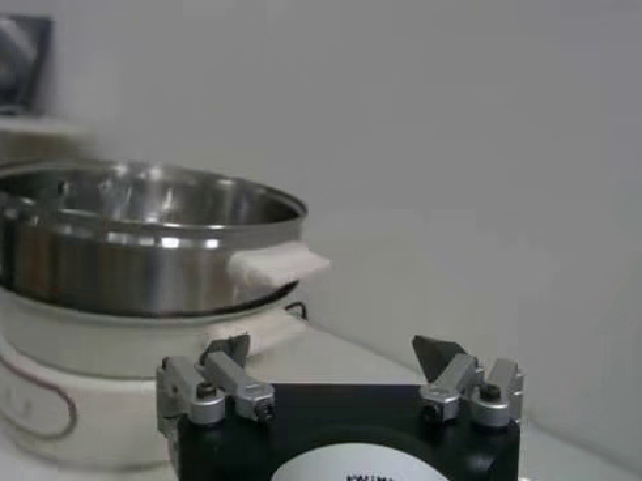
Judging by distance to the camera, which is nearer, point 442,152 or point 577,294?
point 577,294

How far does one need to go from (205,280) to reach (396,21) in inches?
17.15

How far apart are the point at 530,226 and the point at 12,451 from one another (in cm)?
54.9

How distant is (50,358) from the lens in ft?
0.988

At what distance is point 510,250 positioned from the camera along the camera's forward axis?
1.663 ft

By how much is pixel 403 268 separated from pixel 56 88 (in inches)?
41.56

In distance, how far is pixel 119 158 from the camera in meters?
0.986

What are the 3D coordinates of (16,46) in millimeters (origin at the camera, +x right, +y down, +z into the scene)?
(-739, -470, 1017)

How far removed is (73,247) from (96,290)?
32 millimetres

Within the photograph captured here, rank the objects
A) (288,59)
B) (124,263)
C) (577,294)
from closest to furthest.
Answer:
(124,263), (577,294), (288,59)

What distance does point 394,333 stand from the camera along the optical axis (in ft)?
2.035

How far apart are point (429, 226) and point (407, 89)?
180 millimetres

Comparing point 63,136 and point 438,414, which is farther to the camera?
point 63,136

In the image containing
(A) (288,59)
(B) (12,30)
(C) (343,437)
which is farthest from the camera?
(B) (12,30)

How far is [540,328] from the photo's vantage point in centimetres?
50.1

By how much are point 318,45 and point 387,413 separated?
0.593 m

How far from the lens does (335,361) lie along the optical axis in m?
0.571

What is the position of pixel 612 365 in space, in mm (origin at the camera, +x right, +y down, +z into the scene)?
(316, 135, 465)

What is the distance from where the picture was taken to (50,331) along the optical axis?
0.295 metres

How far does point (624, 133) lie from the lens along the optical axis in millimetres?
428

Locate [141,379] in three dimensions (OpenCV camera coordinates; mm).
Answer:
(-133, 103, 312)

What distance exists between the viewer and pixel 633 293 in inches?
17.45
